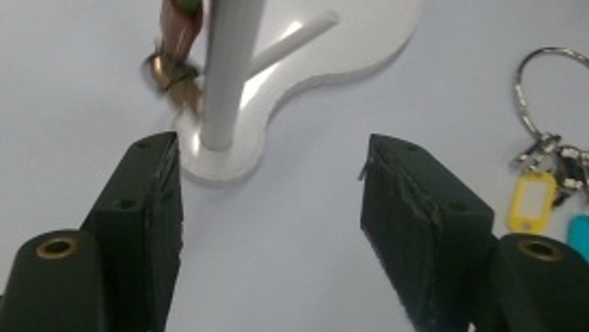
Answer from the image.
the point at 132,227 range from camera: 7.5 centimeters
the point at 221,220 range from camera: 27.9 centimeters
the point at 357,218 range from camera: 29.9 centimeters
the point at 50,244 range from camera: 7.2 centimeters
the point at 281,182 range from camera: 29.6 centimeters
